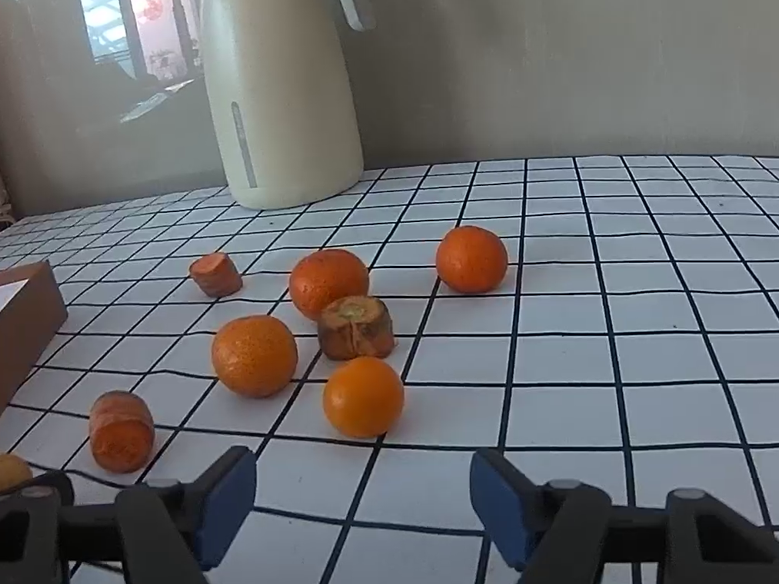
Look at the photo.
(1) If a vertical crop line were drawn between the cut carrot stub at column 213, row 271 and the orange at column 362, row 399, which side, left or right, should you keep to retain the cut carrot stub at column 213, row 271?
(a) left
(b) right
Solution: a
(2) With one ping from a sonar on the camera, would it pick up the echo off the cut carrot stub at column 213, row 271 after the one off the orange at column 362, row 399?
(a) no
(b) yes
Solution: b
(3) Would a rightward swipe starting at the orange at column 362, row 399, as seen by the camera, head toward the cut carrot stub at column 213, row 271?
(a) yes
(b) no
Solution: b
